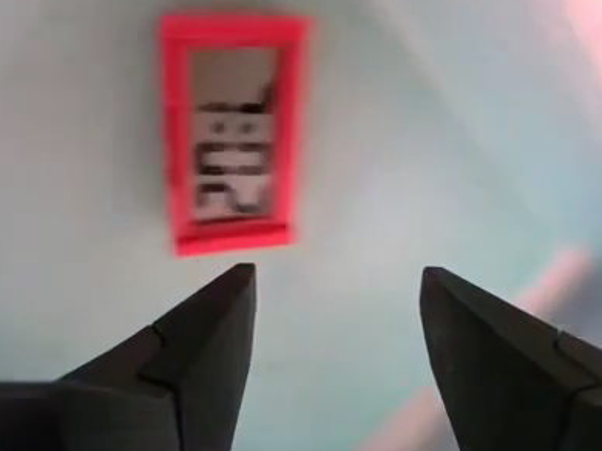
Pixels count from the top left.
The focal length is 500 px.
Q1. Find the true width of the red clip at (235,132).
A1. ~3.4 centimeters

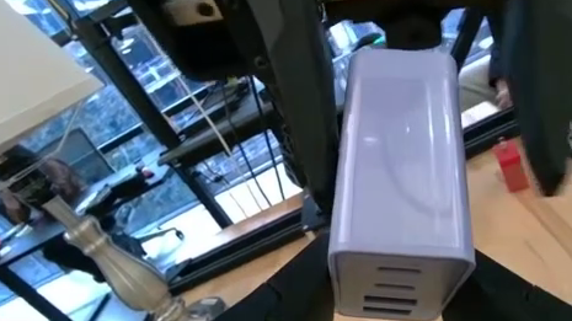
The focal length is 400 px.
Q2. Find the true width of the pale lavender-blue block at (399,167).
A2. ~2.6 centimeters

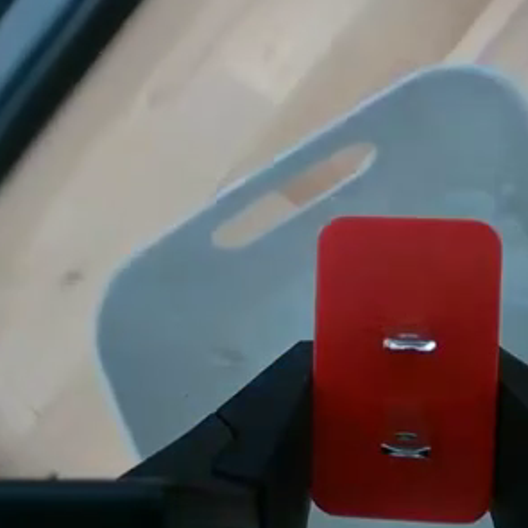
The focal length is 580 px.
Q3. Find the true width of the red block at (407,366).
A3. ~2.8 centimeters

